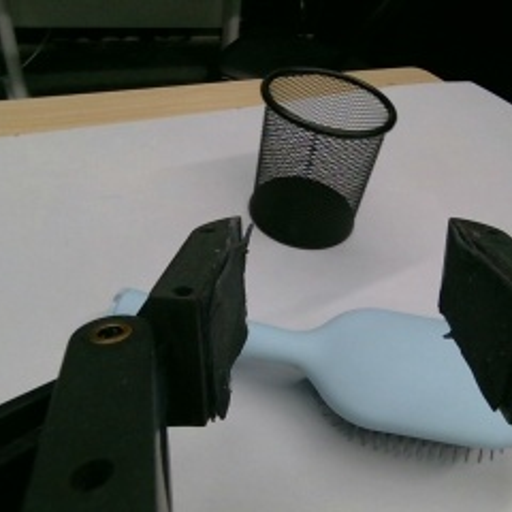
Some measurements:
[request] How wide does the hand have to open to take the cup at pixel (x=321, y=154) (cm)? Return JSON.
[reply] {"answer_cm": 7.5}
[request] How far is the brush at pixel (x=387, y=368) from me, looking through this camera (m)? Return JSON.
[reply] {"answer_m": 0.230}
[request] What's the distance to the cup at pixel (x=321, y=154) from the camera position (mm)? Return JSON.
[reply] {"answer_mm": 284}
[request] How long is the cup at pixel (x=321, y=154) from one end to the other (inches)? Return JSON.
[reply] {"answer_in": 5.0}
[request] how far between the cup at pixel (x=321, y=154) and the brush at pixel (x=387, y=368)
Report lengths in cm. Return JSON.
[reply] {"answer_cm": 13.4}
